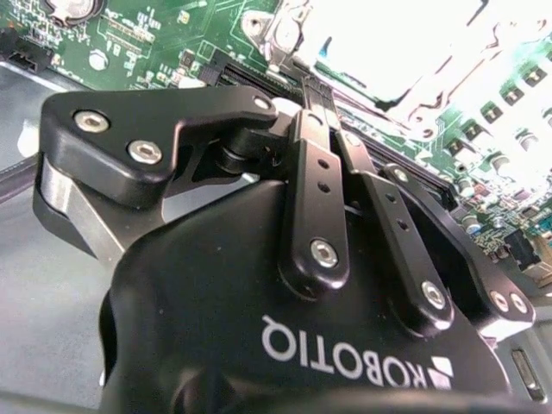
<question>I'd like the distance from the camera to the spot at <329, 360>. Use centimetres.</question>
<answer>6.6 centimetres</answer>
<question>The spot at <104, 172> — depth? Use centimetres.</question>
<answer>7.8 centimetres</answer>
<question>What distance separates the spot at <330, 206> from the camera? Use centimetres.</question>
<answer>9.3 centimetres</answer>
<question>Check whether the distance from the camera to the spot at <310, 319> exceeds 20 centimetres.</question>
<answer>No</answer>
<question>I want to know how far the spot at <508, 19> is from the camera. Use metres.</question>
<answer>0.118 metres</answer>
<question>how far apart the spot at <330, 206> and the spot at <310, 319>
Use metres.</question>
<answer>0.033 metres</answer>
